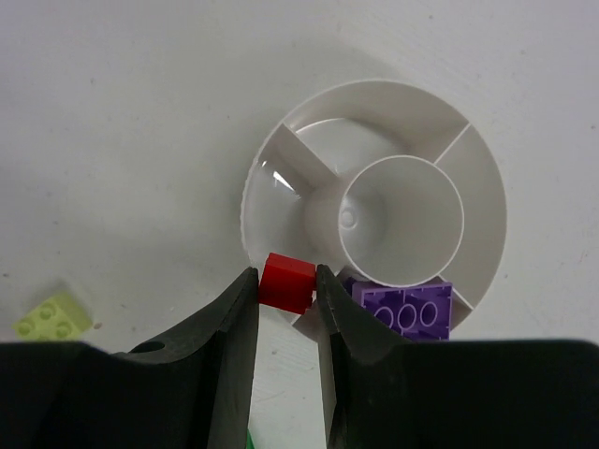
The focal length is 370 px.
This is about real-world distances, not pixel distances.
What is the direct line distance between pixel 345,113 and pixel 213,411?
24.8 cm
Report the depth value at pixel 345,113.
27.9 cm
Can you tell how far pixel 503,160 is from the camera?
30.9 cm
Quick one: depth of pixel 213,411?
6.8 cm
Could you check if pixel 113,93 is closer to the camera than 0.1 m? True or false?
false
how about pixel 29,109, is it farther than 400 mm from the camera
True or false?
false
